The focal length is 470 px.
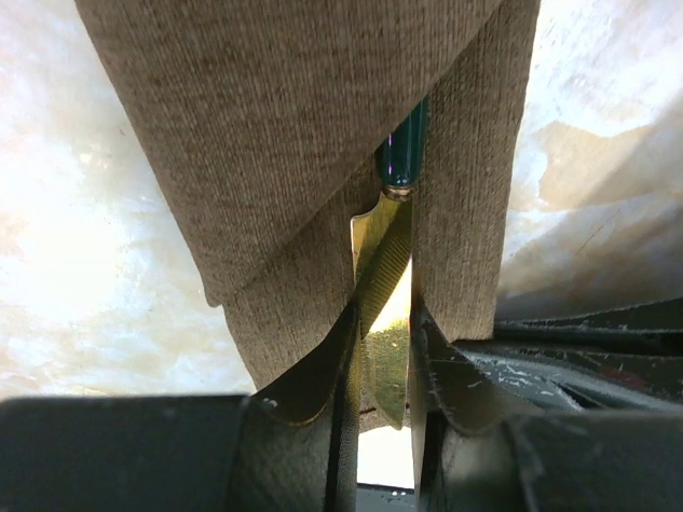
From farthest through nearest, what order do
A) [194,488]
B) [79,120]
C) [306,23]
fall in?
[79,120] > [306,23] > [194,488]

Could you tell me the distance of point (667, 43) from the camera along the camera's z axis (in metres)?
0.099

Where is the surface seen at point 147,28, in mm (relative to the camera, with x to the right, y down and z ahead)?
(-31, -37, 79)

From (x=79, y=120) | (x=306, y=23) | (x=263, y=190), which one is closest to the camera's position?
(x=306, y=23)

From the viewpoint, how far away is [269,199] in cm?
10.0

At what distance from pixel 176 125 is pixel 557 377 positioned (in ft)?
0.424

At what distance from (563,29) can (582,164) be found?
1.53 inches

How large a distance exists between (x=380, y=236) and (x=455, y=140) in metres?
0.031

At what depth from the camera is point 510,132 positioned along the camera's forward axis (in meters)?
0.106

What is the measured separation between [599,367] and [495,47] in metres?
0.097

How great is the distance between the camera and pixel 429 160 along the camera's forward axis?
10.9 cm

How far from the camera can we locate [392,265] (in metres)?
0.124

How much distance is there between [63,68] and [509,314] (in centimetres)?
15.3

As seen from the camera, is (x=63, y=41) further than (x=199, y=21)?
Yes

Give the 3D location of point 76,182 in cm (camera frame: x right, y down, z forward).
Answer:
(-7.2, -2.0, 13.3)

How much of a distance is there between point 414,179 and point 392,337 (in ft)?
0.154

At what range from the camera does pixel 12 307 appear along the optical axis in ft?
0.565

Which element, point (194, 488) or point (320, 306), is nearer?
point (194, 488)

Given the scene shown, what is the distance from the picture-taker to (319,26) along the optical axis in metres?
0.076

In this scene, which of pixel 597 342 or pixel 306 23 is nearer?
pixel 306 23

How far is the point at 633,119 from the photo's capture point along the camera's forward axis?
11.3cm

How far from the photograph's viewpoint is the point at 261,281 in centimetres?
12.4

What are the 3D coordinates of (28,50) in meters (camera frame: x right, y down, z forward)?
(-0.068, -0.045, 0.108)
